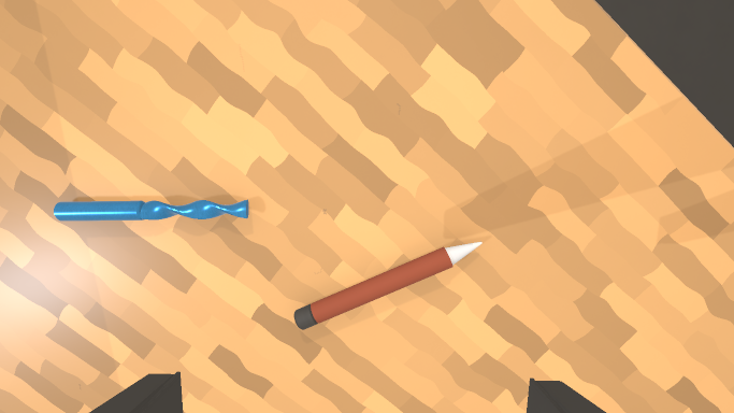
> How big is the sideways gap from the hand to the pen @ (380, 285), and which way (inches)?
0.5 in to the right
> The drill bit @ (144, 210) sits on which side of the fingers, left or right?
Left
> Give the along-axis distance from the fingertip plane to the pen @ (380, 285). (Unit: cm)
7.4 cm
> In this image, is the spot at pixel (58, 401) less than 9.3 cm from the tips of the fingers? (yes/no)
No
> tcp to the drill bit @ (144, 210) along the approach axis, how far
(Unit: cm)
7.7 cm
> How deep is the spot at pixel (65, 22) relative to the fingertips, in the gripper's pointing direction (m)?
0.080 m
